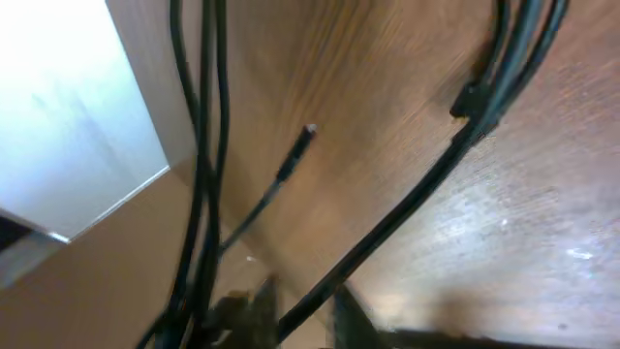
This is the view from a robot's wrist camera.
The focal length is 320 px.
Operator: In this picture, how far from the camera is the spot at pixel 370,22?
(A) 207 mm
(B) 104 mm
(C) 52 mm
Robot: (A) 207 mm
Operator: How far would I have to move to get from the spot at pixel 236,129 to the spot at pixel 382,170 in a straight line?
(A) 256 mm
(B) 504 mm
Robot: (A) 256 mm
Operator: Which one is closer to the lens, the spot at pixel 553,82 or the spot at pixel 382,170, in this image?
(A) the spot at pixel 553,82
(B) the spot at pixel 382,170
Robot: (A) the spot at pixel 553,82
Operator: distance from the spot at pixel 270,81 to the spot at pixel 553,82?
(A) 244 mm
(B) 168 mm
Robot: (A) 244 mm
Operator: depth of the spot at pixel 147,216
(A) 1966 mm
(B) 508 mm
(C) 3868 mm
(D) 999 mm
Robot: (D) 999 mm
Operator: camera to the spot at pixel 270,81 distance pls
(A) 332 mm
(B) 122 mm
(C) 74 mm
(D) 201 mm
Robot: (A) 332 mm
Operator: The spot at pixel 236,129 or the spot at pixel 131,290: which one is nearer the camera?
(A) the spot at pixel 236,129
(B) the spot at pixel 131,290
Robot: (A) the spot at pixel 236,129
